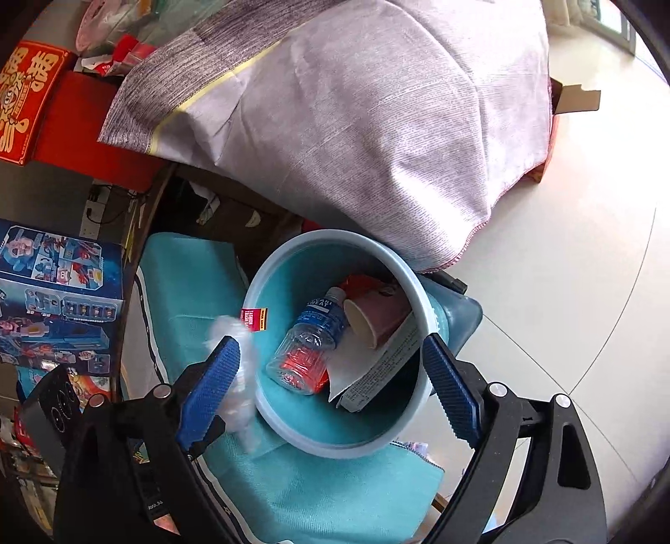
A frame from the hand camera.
paper cup (x, y):
(377, 316)
range to the spot at (184, 327) (centimeters):
32.8
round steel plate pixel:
not in the image
